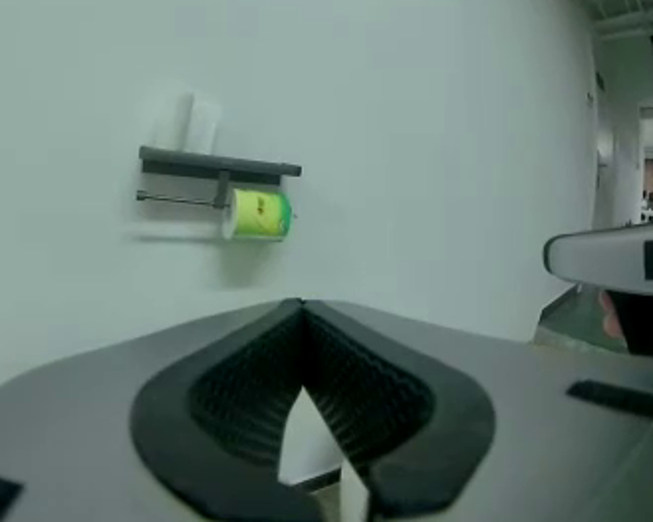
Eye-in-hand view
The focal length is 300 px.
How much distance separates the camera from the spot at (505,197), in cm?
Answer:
Approximately 109.0 cm.
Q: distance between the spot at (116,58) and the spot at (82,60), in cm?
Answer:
About 6.3 cm.
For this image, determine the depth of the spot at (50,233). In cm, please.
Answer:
Around 42.6 cm.
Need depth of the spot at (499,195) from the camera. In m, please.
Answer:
Looks like 1.063 m.
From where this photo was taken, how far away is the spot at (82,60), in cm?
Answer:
34.2 cm, roughly.
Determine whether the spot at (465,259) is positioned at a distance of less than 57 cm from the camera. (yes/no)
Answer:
No
